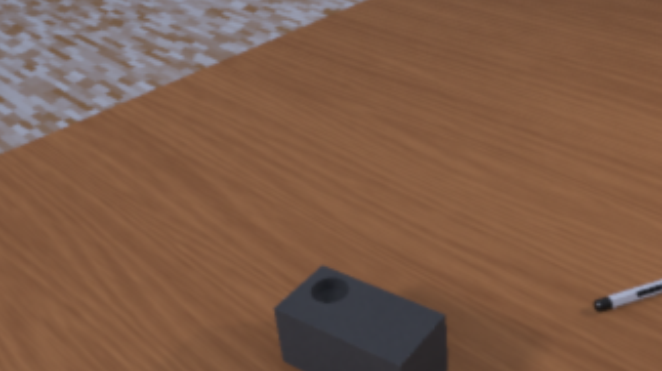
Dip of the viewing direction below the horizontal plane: 33 deg
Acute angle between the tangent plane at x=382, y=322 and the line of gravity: 90 deg
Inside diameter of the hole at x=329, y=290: 2.5 cm
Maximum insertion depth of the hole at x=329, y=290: 0.9 cm
